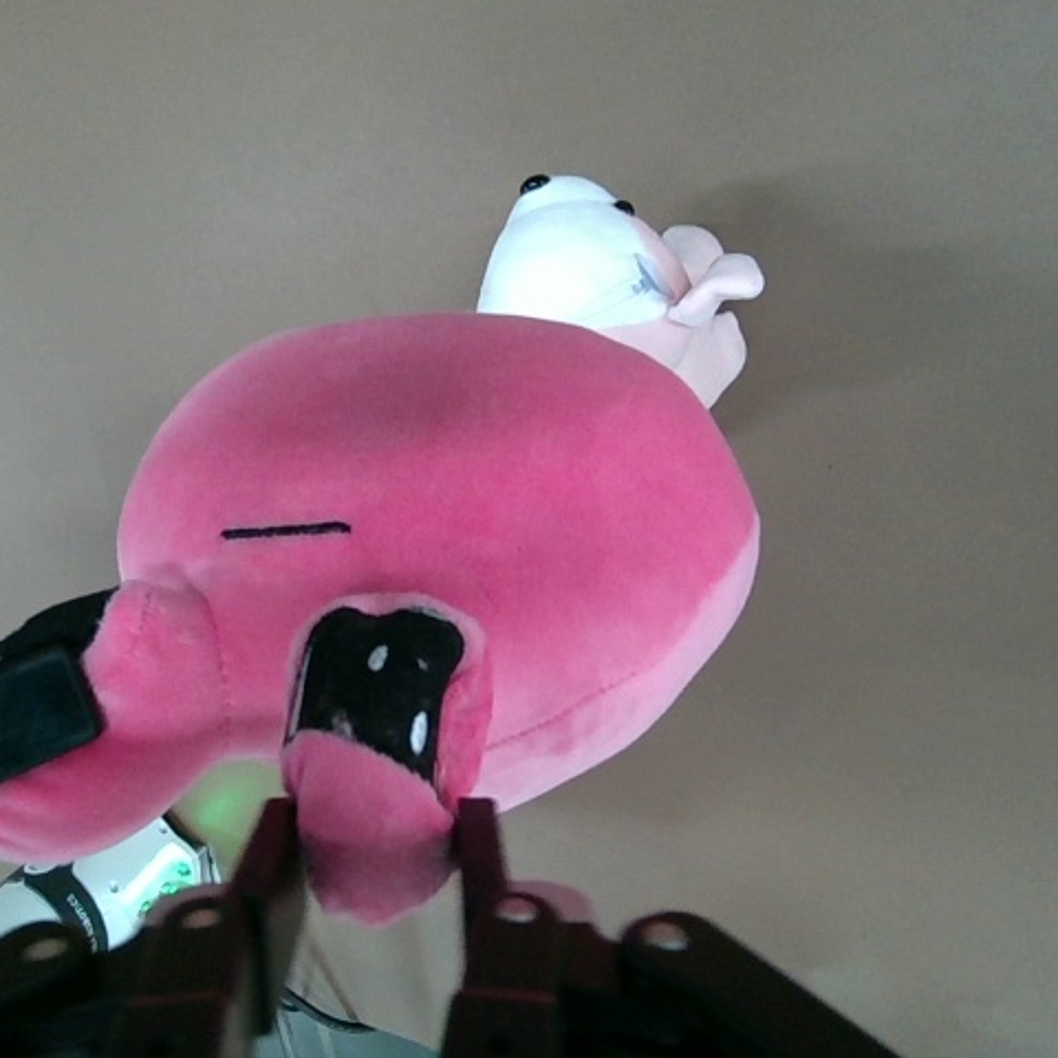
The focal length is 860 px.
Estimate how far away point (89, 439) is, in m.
0.786
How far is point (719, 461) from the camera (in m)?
0.207
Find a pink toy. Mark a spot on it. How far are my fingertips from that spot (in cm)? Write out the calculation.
Where the fingertips would meet: at (377, 842), depth ≈ 16.4 cm
Pink toy: at (435, 552), depth ≈ 17.5 cm
Forward = object depth - fingertip depth = 17.5 - 16.4 = 1.1 cm
Right of the fingertips ≈ 1.1 cm
Down from the fingertips ≈ -5.6 cm
Straight-line distance = √(forward² + right² + down²) = √(1.1² + 1.1² + (-5.6)²) = 5.8 cm
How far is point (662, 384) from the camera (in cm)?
21.5
